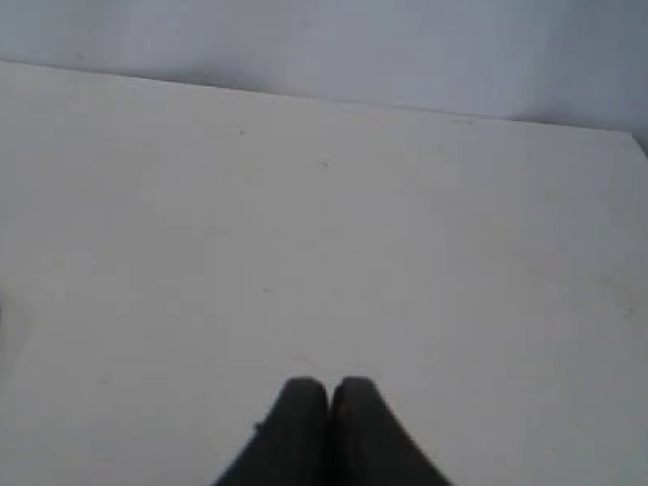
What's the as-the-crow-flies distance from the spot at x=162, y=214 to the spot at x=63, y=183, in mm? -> 76
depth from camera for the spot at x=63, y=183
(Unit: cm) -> 52
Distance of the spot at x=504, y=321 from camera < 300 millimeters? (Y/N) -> N
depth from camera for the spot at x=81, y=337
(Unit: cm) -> 39
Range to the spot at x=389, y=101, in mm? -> 698
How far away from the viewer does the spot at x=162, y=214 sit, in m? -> 0.50
